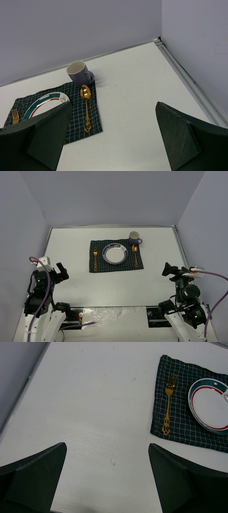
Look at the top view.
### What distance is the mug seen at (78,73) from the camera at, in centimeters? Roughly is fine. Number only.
53

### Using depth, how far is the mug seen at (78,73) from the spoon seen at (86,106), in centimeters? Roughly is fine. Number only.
13

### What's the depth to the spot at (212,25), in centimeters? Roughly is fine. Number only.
38

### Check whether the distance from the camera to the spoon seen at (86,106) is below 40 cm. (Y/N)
N

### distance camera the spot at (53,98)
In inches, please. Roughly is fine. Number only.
24

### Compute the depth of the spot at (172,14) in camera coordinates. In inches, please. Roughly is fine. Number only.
22

